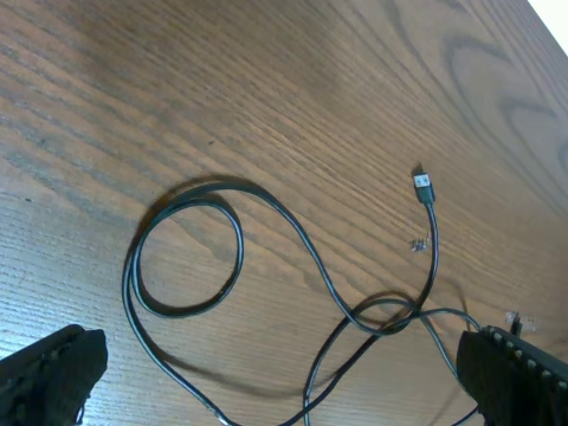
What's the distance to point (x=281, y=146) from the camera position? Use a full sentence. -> Seen from the camera, point (x=281, y=146) lies at a depth of 279 mm.
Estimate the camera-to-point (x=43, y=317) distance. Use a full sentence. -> Point (x=43, y=317) has a depth from the camera of 220 mm.
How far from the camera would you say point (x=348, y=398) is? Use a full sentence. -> From the viewpoint of this photo, point (x=348, y=398) is 354 mm away.
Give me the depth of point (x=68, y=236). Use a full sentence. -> Point (x=68, y=236) appears at a camera distance of 220 mm.
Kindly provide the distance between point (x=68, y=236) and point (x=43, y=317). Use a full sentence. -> The real-world distance between point (x=68, y=236) and point (x=43, y=317) is approximately 49 mm.
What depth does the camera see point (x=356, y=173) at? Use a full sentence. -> The depth of point (x=356, y=173) is 317 mm.
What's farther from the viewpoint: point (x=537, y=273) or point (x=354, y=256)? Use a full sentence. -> Checking point (x=537, y=273) against point (x=354, y=256), the farther from the camera turns out to be point (x=537, y=273).
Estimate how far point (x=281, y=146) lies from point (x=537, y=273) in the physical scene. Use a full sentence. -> The straight-line distance between point (x=537, y=273) and point (x=281, y=146) is 410 mm.
